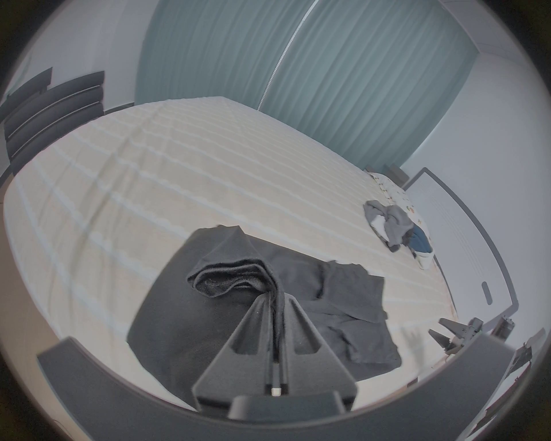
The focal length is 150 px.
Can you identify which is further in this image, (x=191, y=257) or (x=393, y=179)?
(x=393, y=179)

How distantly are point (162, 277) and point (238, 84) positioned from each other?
5.309ft

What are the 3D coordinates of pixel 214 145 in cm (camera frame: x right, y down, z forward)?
(-17.8, -22.8, 40.2)

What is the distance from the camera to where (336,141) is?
1.344 metres

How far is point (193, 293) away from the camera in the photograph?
14.2 centimetres

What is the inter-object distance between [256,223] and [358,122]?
1559mm

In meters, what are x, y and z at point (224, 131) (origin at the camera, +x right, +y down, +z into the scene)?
(-0.186, -0.339, 0.497)

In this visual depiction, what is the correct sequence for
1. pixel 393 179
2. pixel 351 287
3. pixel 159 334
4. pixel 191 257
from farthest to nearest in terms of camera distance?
pixel 393 179, pixel 351 287, pixel 191 257, pixel 159 334

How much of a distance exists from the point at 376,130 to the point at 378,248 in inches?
56.29

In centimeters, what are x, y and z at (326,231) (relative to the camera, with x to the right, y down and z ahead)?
(13.2, 2.7, 36.3)

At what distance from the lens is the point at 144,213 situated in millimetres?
192

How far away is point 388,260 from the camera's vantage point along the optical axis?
0.422 meters

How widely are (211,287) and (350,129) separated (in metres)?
1.675

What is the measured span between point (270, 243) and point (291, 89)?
1462mm

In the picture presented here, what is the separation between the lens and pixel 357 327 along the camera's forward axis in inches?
8.04

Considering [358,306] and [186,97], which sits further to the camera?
[186,97]

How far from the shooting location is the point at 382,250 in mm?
442

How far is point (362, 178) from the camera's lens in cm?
100.7

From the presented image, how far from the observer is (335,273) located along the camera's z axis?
0.266m

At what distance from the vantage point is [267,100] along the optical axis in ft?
3.766

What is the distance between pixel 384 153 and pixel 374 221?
1443mm

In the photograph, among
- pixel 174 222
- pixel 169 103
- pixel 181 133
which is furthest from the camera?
pixel 169 103
